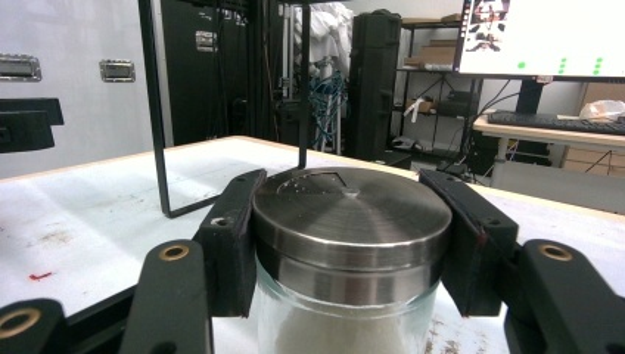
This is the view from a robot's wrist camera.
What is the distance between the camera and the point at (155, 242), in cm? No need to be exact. Estimated at 25 cm.
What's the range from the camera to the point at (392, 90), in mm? About 2442 mm from the camera.
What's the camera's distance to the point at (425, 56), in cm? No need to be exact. About 278 cm.
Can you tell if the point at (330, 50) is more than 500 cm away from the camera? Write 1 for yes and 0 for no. 0
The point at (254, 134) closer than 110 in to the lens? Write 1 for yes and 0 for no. 1
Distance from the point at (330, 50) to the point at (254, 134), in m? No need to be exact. Around 1.60 m, point to point.
